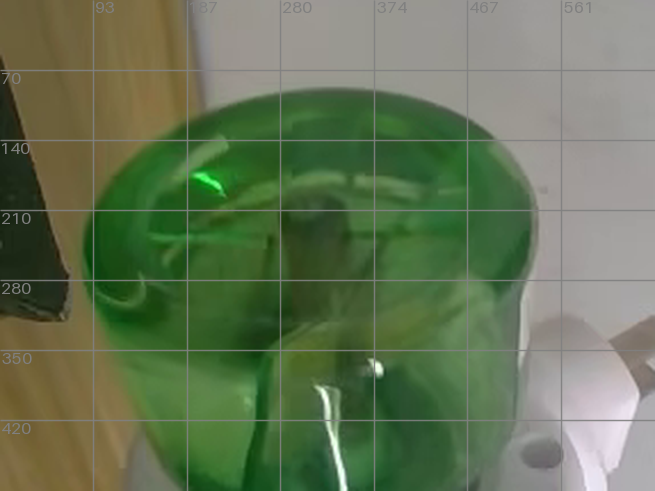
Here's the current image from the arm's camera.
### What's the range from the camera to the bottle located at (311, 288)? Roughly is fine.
10 centimetres

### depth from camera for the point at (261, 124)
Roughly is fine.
11 centimetres

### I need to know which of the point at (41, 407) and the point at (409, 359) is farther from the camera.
The point at (41, 407)

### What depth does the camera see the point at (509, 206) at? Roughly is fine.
10 centimetres

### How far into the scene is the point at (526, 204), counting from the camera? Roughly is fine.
10 centimetres

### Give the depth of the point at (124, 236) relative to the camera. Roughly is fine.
10 centimetres

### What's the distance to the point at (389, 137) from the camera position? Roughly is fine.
11 centimetres

